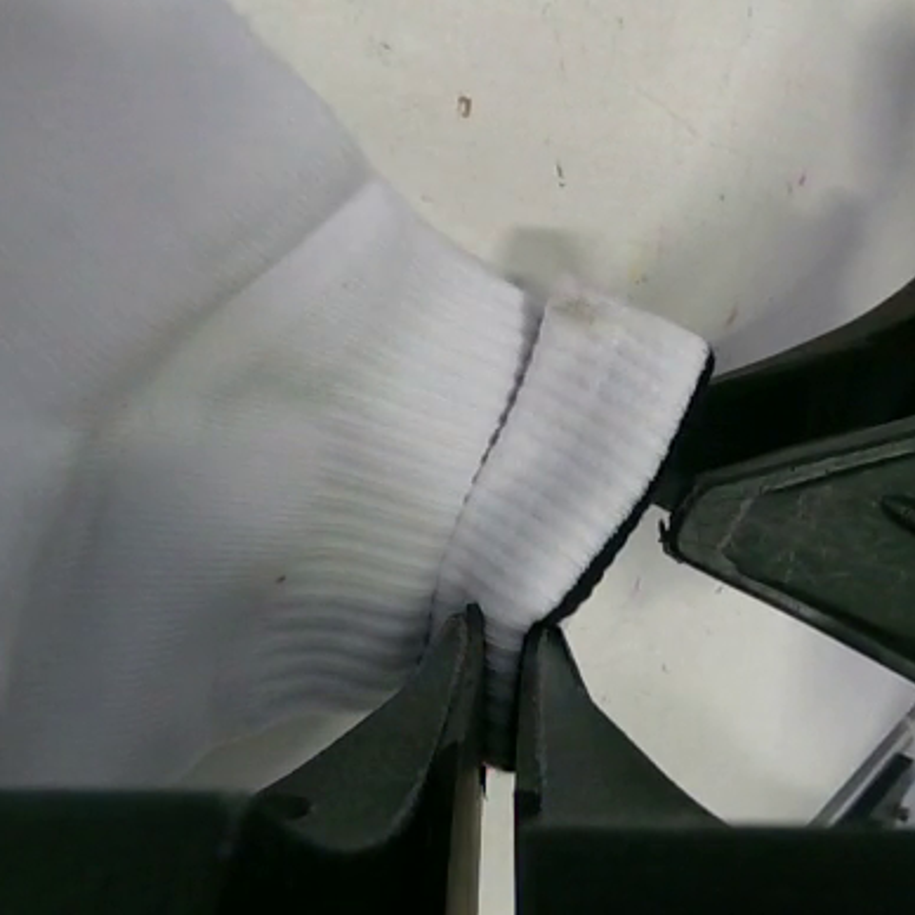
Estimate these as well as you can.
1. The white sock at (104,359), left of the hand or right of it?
left
